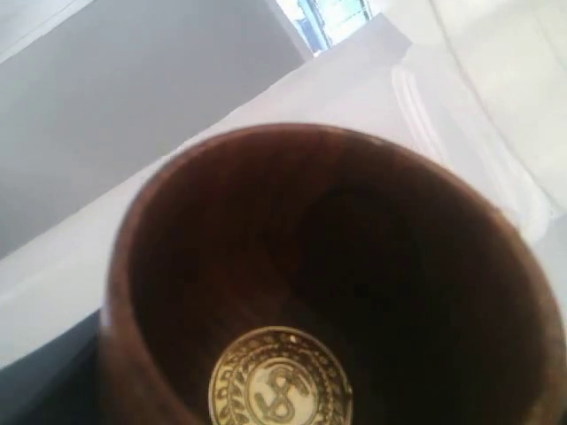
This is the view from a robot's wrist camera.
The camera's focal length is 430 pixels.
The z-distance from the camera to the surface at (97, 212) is 86.4 centimeters.
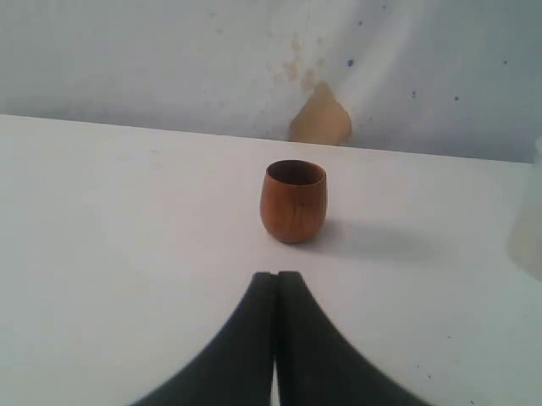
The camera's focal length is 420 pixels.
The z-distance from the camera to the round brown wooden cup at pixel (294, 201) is 42.3 centimeters.
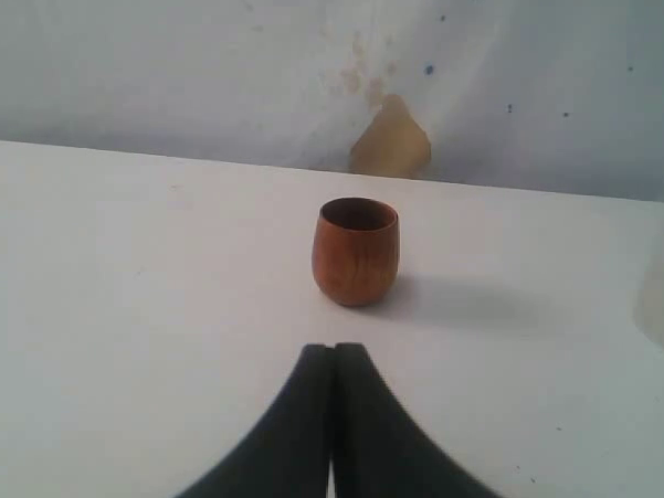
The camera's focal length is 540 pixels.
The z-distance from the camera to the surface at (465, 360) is 41.2 centimeters.
